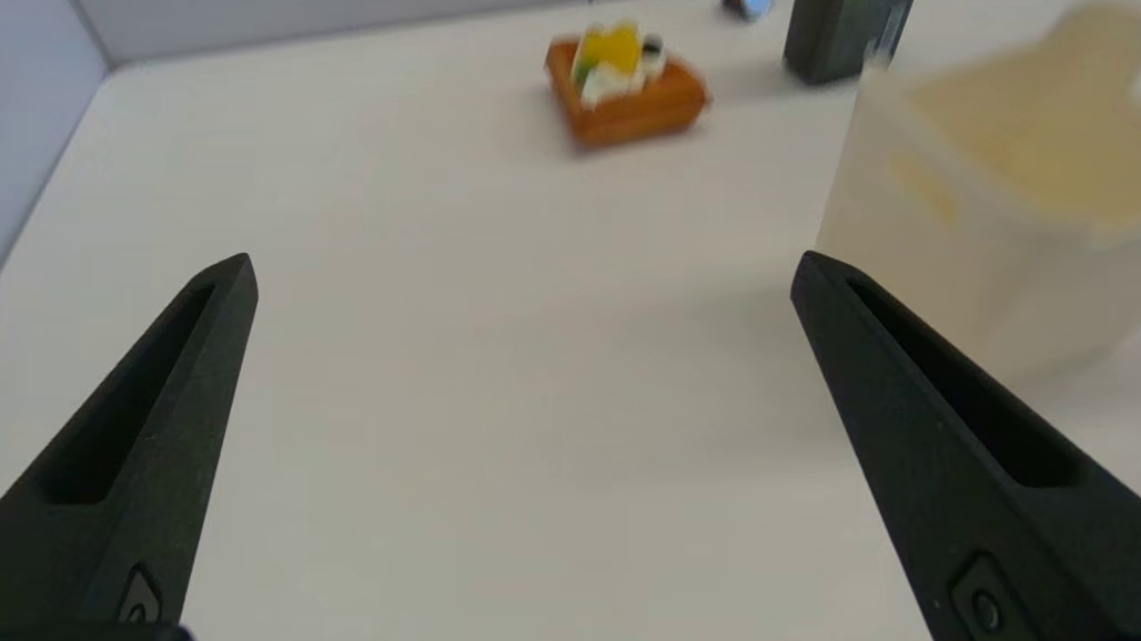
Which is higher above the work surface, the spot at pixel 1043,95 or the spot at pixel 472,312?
spot at pixel 1043,95
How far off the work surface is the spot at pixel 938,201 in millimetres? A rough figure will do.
101
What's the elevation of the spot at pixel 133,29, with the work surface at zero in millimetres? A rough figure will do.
30
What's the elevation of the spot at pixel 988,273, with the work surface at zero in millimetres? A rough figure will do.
88
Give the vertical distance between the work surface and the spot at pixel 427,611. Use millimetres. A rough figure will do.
0
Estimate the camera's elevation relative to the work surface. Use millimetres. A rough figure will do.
281
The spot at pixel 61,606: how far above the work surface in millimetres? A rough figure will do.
223
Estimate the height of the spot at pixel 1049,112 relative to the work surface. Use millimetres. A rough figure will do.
75
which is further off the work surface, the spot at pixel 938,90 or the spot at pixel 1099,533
spot at pixel 1099,533
